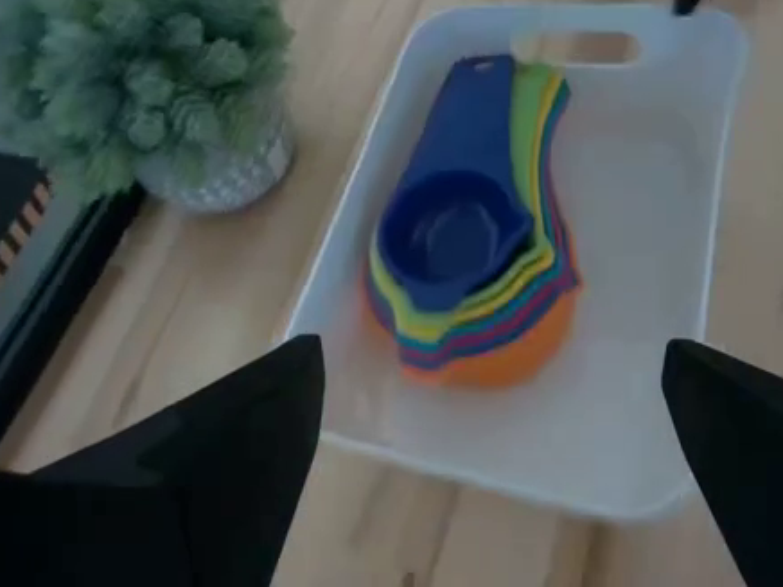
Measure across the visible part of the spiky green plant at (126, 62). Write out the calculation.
True size ≈ 12.7 cm
Edges: (6, 90), (286, 26)
Apparent size = √((286 − 6)² + (90 − 26)²) = 287 px
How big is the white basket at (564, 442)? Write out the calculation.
True size ≈ 19.7 cm
Edges: (478, 485), (540, 6)
Apparent size = √((540 − 478)² + (485 − 6)²) = 483 px
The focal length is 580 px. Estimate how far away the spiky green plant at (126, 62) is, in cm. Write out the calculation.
Distance = focal length × true size / apparent size = 580 × 12.7 / 287 = 25.7 cm
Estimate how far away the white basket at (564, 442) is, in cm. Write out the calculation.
Distance = focal length × true size / apparent size = 580 × 19.7 / 483 = 23.7 cm
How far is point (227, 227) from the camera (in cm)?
32.9
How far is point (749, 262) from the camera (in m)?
0.25
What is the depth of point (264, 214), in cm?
32.7
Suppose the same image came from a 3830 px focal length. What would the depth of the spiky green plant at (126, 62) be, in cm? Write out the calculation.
Distance = focal length × true size / apparent size = 3830 × 12.7 / 287 = 169.5 cm
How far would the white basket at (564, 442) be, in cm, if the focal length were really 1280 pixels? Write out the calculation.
Distance = focal length × true size / apparent size = 1280 × 19.7 / 483 = 52.2 cm
